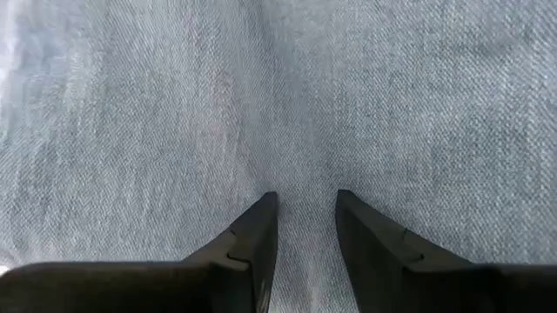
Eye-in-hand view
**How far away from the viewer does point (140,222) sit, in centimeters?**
12.4 centimeters.

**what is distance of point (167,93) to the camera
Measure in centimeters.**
12.5 centimeters.

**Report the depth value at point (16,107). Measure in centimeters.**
14.4 centimeters.

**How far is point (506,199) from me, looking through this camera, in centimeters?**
8.7 centimeters.

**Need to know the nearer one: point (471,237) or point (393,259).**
Point (393,259).

